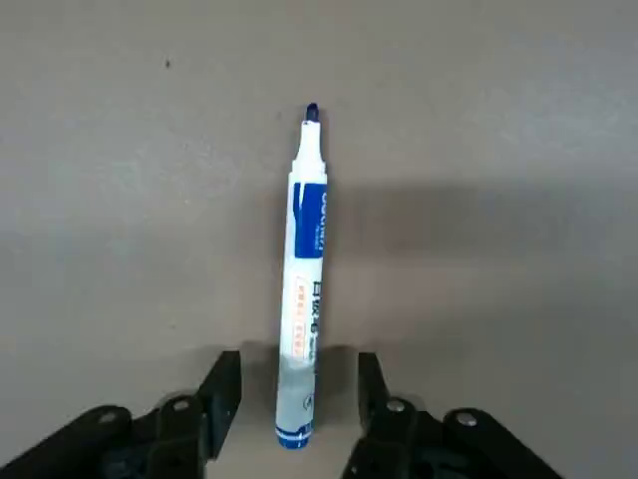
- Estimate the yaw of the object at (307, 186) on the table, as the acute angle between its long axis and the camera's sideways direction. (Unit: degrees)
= 86
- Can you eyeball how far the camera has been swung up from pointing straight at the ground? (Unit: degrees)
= 6
